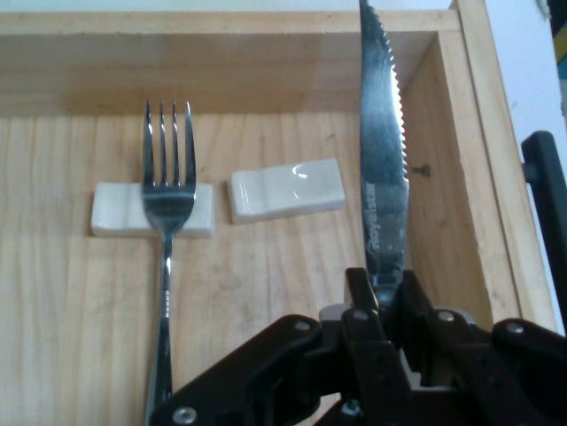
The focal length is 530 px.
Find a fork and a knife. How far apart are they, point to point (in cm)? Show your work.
Fork: at (169, 231), depth ≈ 33.2 cm
Knife: at (383, 169), depth ≈ 17.1 cm
Gap across the image ≈ 10.6 cm
Depth gap = 33.2 - 17.1 = 16.1 cm
Total distance = sqrt(gap across the image^2 + depth gap^2) = sqrt(10.6^2 + 16.1^2) = 19.3 cm
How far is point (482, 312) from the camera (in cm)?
26.9
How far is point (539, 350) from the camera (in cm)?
12.8
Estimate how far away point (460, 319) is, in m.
0.139
